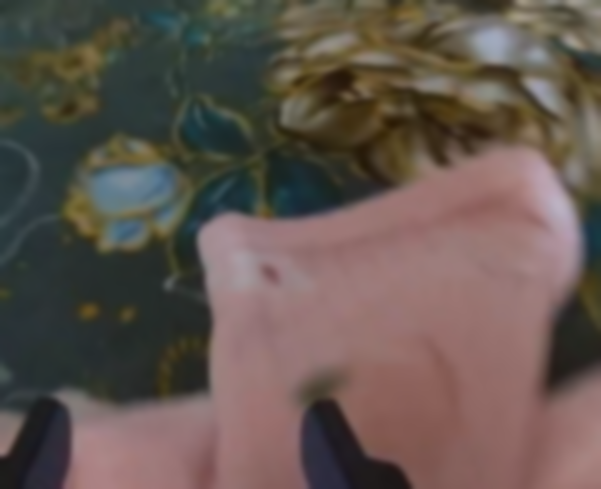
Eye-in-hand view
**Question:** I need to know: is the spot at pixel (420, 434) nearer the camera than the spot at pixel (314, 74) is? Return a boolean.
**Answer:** True

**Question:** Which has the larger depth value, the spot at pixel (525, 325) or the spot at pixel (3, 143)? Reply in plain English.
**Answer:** Seen from the camera, of the spot at pixel (525, 325) and the spot at pixel (3, 143) the further one is the spot at pixel (3, 143).

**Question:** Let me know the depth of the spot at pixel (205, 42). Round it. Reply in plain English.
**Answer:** The camera sees the spot at pixel (205, 42) at a depth of 35 centimeters.

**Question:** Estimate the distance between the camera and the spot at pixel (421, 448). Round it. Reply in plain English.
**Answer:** The spot at pixel (421, 448) lies at roughly 15 centimeters from the camera.

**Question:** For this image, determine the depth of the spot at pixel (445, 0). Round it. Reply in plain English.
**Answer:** The distance between the lens and the spot at pixel (445, 0) is 35 centimeters.

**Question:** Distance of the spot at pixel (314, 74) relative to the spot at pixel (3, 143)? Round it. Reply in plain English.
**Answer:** The segment joining the spot at pixel (3, 143) and the spot at pixel (314, 74) has a length of 21 centimeters.

